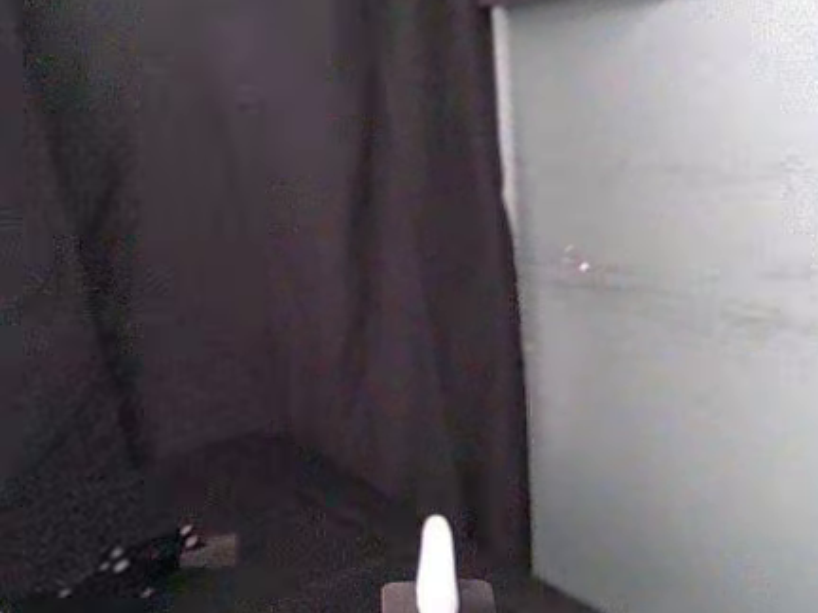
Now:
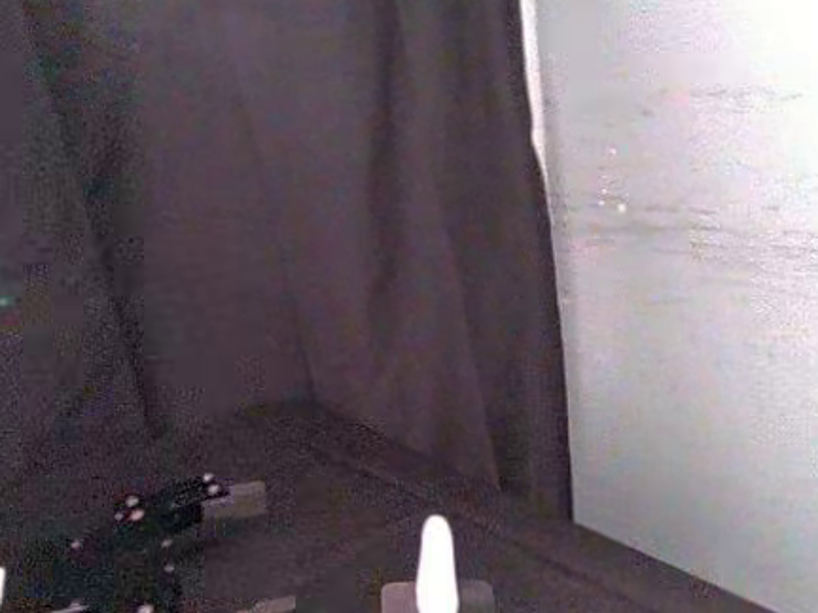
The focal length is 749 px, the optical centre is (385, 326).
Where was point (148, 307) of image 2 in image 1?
[133, 344]
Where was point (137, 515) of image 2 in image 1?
[120, 566]
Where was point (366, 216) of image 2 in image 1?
[344, 263]
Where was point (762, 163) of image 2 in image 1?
[710, 237]
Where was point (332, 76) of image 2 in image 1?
[316, 132]
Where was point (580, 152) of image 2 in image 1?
[547, 211]
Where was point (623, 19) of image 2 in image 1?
[590, 94]
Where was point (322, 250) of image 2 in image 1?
[301, 294]
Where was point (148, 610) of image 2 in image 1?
out of view
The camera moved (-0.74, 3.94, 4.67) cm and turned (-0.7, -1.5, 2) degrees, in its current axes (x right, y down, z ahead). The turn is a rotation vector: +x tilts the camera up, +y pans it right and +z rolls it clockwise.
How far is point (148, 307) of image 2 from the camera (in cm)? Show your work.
Same point in image 1: (133, 344)
Lens distortion: small
With the camera's turn undone = (133, 344) rotated by (0.7, 1.5, -2) degrees = (155, 343)
Parallax in y = 343 - 307 = 36 px
Pixels from centre = 343 - 326 = 17 px
Depth = (focal length * move down - pixels from centre * move ahead) / parallax = (749 * 3.94 - 17 * 4.67) / 36 = (2951.06 - 79.39) / 36 = 2871.67 / 36 = 79.8 cm
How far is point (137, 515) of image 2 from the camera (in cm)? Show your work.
Same point in image 1: (120, 566)
Lens distortion: small
With the camera's turn undone = (120, 566) rotated by (0.7, 1.5, -2) degrees = (151, 563)
Parallax in y = 563 - 515 = 48 px
Pixels from centre = 563 - 326 = 237 px
Depth = (focal length * move down - pixels from centre * move ahead) / parallax = (749 * 3.94 - 237 * 4.67) / 48 = (2951.06 - 1106.79) / 48 = 1844.27 / 48 = 38.4 cm
